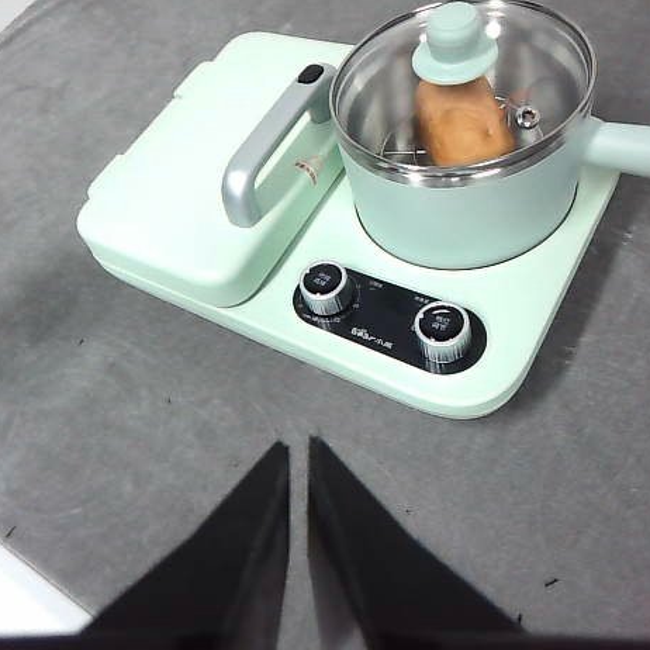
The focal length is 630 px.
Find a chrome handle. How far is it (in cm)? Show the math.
Location: (263, 149)
Opposite edges: (228, 216), (317, 63)
Apparent span = √((317 − 228)² + (216 − 63)²) = 177 px
True span ≈ 13.1 cm
Depth = focal length × true span / apparent span = 630 × 13.1 / 177 = 46.6 cm
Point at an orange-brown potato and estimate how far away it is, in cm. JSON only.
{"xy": [463, 124], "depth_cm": 38.0}
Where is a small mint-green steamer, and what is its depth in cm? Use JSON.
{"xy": [466, 207], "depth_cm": 36.8}
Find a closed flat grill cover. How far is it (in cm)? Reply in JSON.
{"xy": [200, 187], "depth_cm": 47.4}
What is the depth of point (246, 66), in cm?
54.2
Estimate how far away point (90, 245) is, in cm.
49.2
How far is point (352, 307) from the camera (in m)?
0.420
